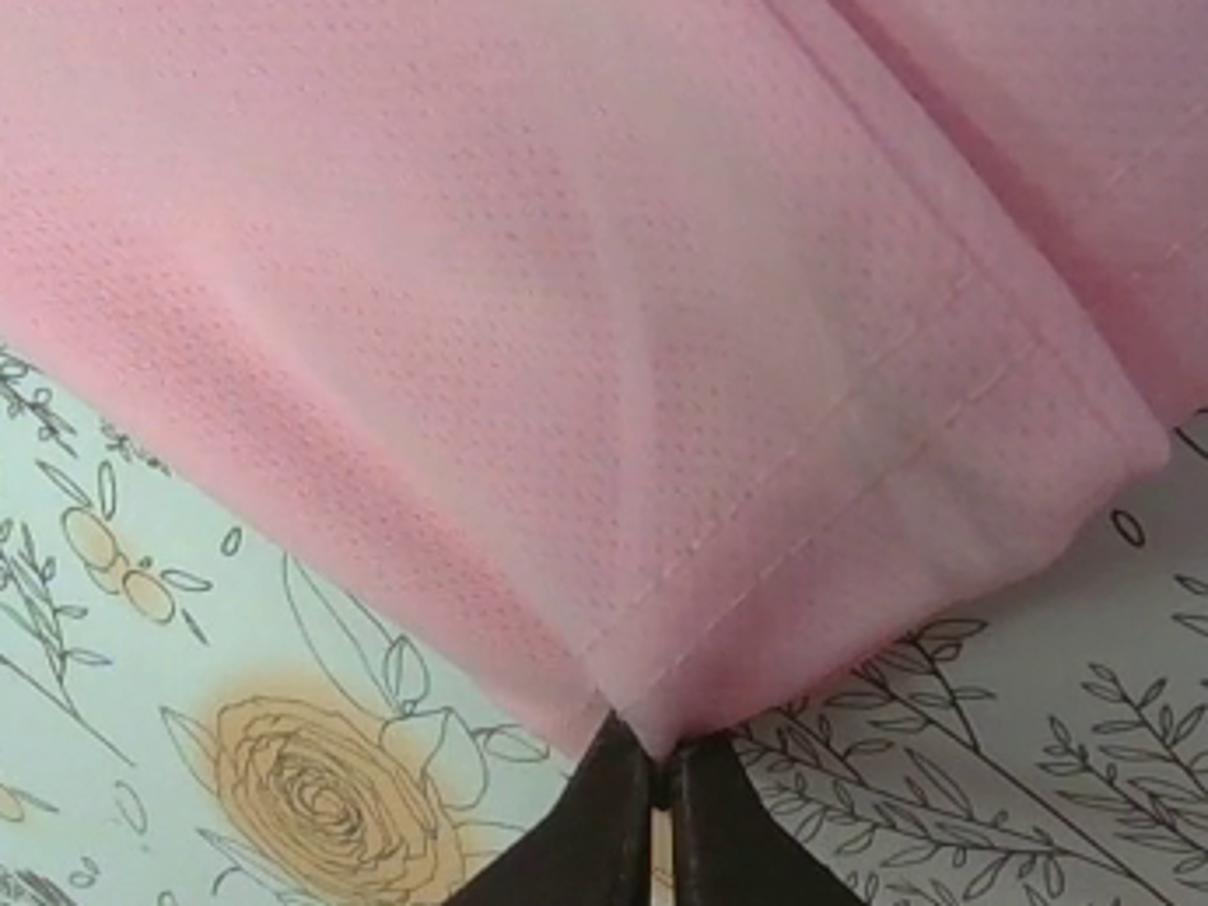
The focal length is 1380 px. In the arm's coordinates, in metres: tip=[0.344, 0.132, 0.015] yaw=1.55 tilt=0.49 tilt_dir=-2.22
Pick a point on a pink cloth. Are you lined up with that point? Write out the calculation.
Pink cloth: pixel (663, 169)
Spot straight below the gripper: (675, 713)
Error right in the picture ≈ 0.003 m
Error up in the picture ≈ 0.063 m
Picture right, in the arm's axes = (cos(yaw), sin(yaw)) = (cos(1.55), sin(1.55)) = (0.021, 1.000)
Picture up, in the arm's axes = (-sin(yaw), cos(yaw)) = (-1.000, 0.021)
Move = error right × picture right + error up × picture up = 0.003 × (0.021, 1.000) + 0.063 × (-1.000, 0.021) = (-0.063, 0.004) m
New position = tip + move = (0.344, 0.132) + (-0.063, 0.004) = (0.281, 0.136) m
Distance to move = √((-0.063)² + 0.004²) = 0.063 m
Lined up (within 0.02 m)? 0.063 ≥ 0.02, so no
